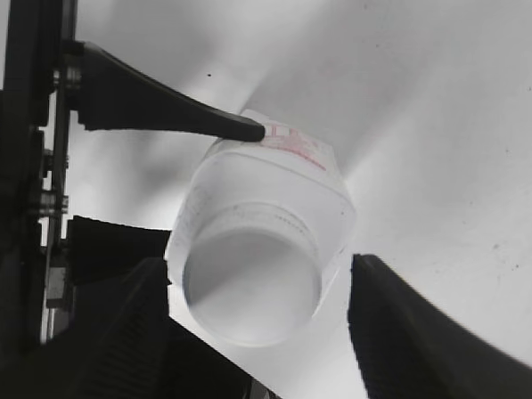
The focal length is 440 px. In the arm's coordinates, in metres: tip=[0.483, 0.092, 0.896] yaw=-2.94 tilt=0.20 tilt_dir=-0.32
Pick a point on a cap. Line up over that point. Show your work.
Cap: pixel (249, 285)
Going straight down, the gripper lands at: (259, 289)
Error right in the picture ≈ -0.003 m
Error up in the picture ≈ 0.003 m
Picture right, in the arm's axes = (cos(yaw), sin(yaw)) = (cos(-2.94), sin(-2.94)) = (-0.980, -0.200)
Picture up, in the arm's axes = (-sin(yaw), cos(yaw)) = (0.200, -0.980)
Move = error right · picture right + error up · picture up = -0.003 · (-0.980, -0.200) + 0.003 · (0.200, -0.980) = (0.004, -0.002) m
Target = tip + move = (0.483, 0.092) + (0.004, -0.002) = (0.487, 0.090) m
Distance to move = √(0.004² + (-0.002)²) = 0.004 m
Lined up before the move (within 0.02 m)? 0.004 < 0.02, so yes
